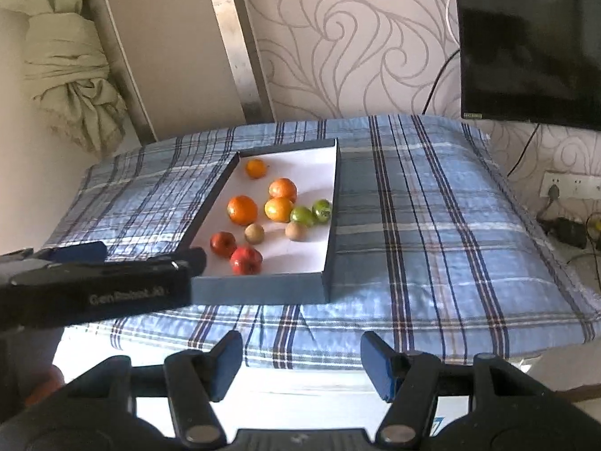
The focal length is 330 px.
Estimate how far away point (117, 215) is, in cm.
57.0
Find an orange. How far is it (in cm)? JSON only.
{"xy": [242, 211], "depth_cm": 42.1}
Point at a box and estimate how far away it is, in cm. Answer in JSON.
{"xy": [295, 275], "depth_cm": 29.8}
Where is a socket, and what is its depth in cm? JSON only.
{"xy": [578, 186], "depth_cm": 72.3}
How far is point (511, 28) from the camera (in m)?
0.454
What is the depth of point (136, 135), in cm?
83.5
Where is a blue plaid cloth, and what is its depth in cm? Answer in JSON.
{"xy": [444, 265], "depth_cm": 32.5}
